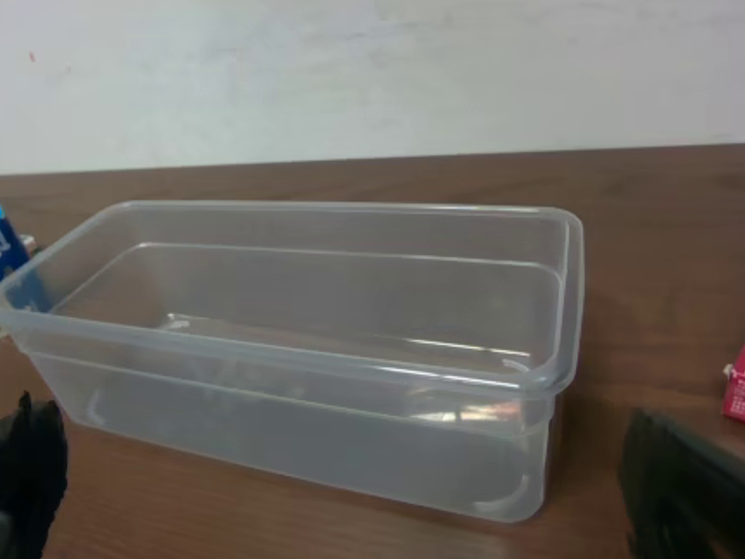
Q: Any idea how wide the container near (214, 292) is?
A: 154 mm.
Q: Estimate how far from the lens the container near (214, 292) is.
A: 404 mm.
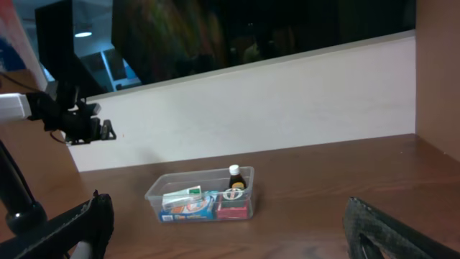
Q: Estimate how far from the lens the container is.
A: 646 mm.
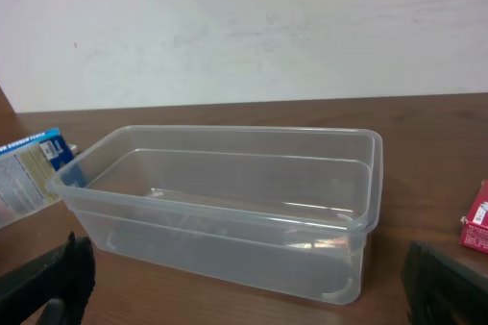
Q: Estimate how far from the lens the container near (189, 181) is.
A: 403 mm.
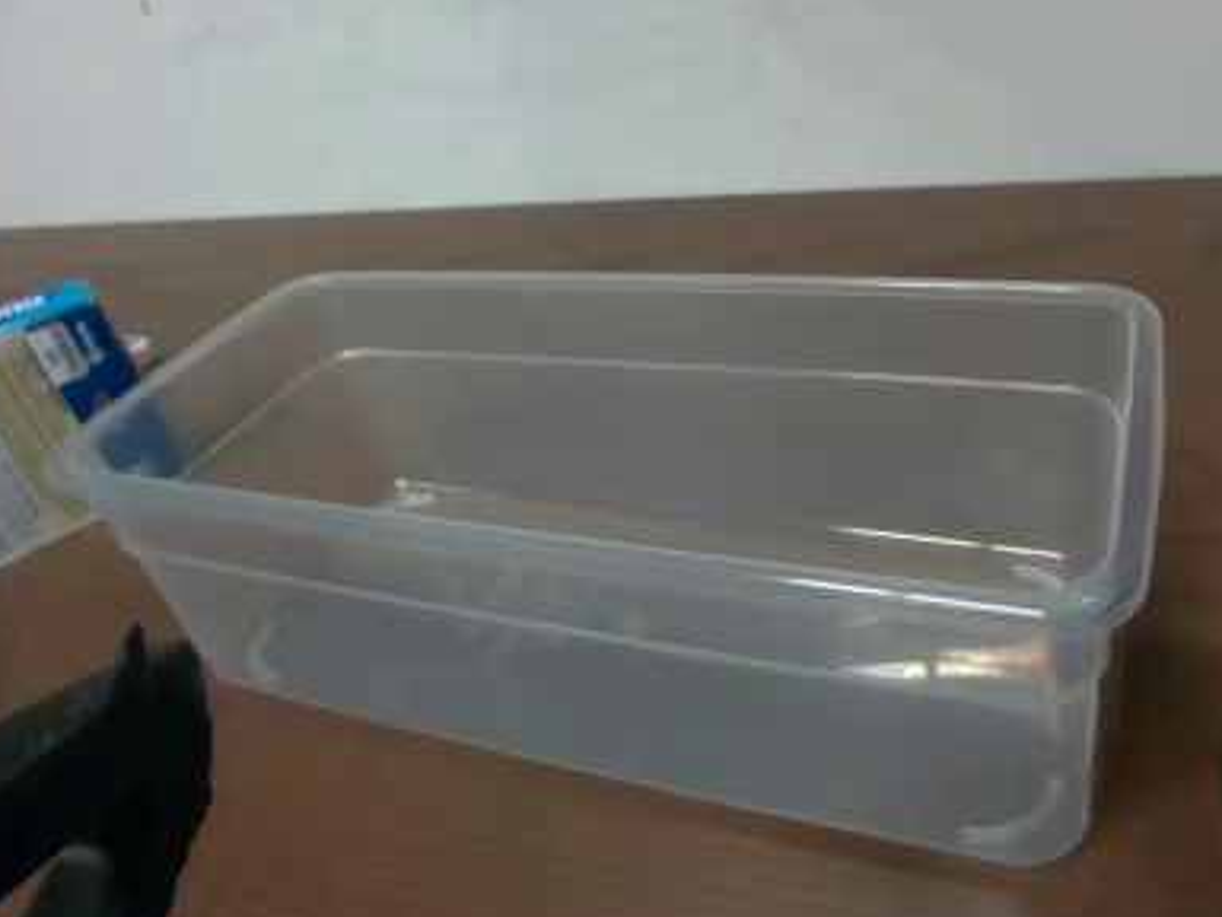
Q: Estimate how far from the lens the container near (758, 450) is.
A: 362 mm.
